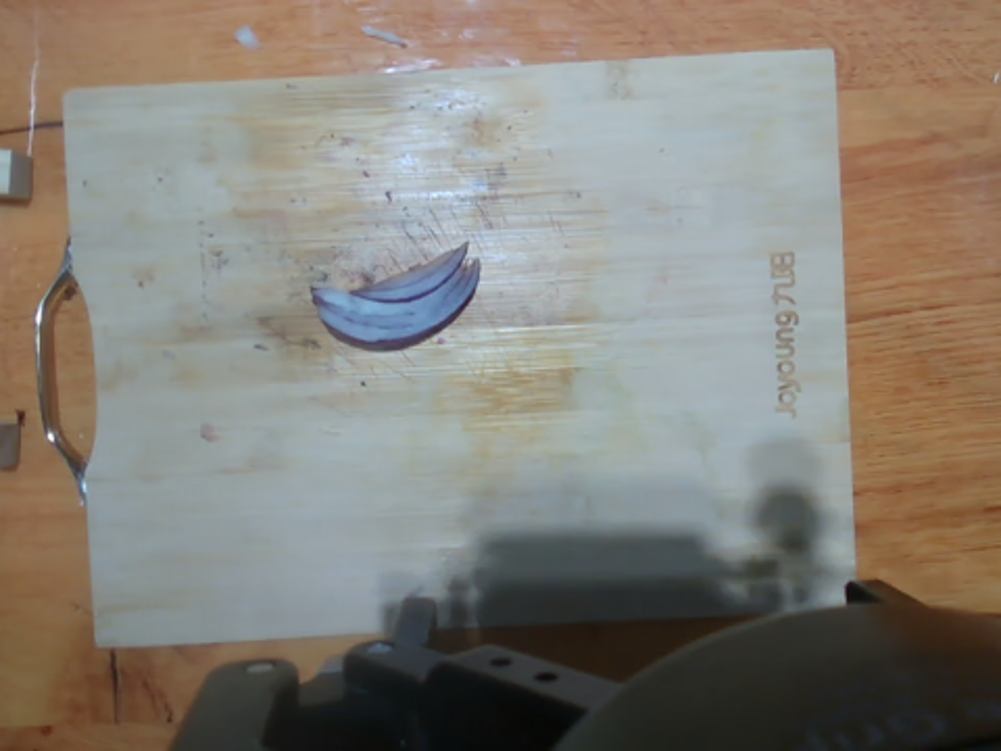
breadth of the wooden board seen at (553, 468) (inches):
12.7
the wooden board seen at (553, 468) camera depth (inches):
16.1
